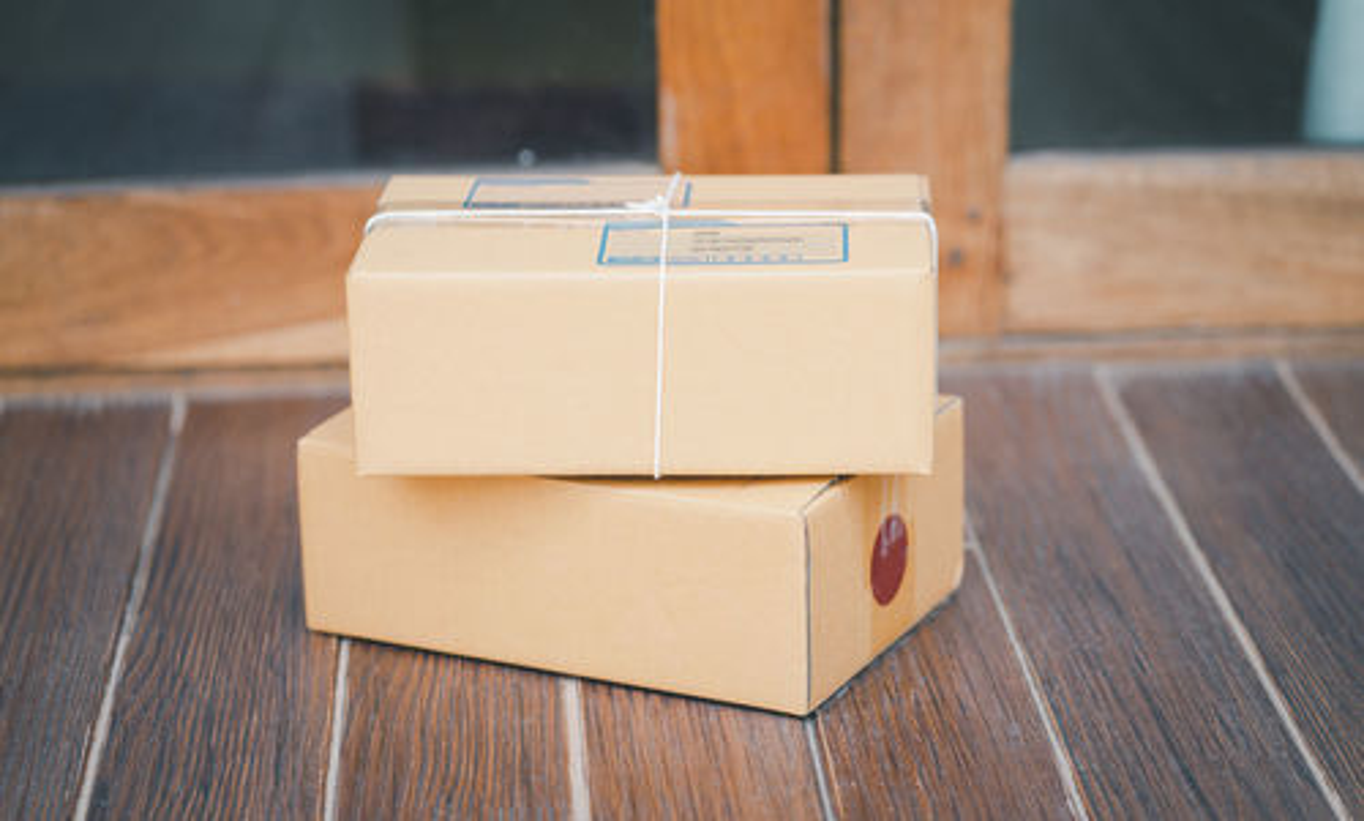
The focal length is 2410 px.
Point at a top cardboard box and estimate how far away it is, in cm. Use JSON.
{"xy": [642, 334], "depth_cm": 100.6}
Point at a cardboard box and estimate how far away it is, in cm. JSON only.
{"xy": [636, 568], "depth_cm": 104.6}
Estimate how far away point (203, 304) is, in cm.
138.1
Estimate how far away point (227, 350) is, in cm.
139.4
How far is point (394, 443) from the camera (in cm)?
102.1
